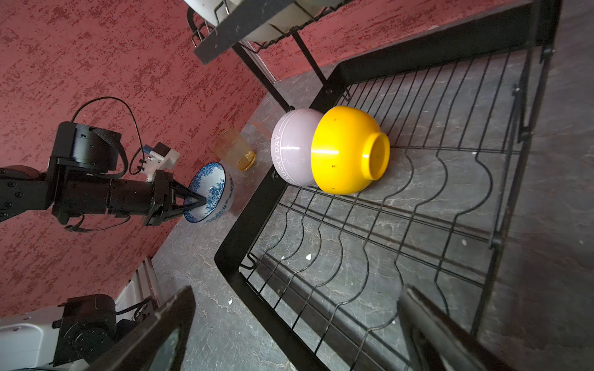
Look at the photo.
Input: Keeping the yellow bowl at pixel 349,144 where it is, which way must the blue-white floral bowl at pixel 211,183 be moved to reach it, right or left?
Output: Right.
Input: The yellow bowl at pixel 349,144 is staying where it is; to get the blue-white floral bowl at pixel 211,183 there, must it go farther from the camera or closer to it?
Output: Closer.
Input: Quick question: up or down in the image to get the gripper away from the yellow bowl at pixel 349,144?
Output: Down.
